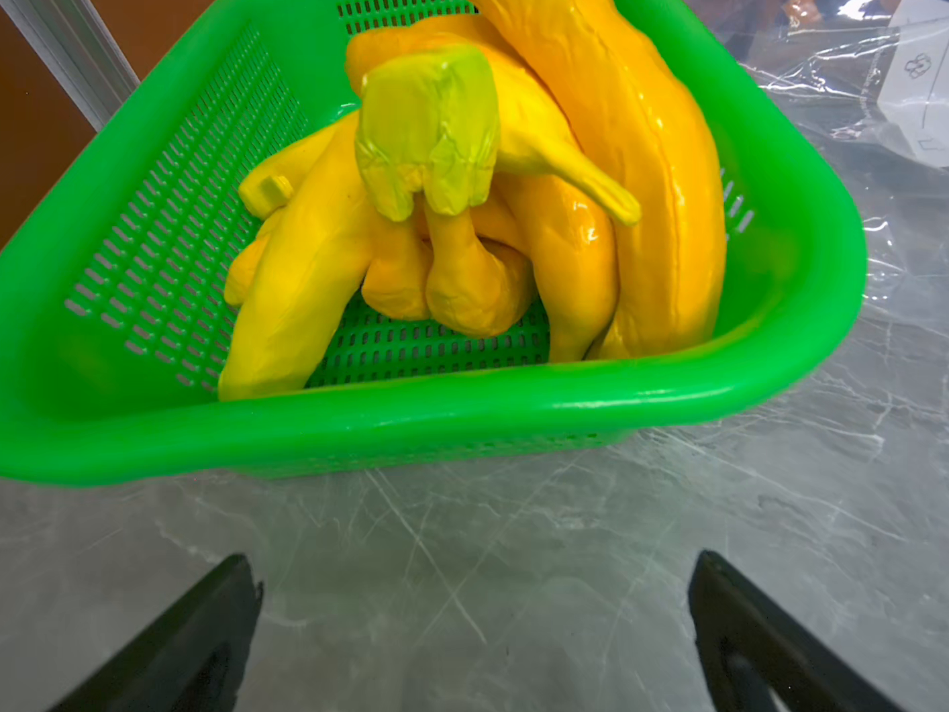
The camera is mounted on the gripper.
The separation between the fingertips and the green basket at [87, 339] measures 15.1cm.
